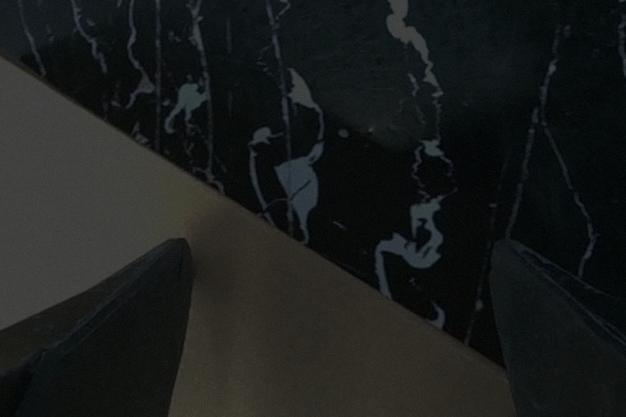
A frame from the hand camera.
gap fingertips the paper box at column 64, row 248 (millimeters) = 70
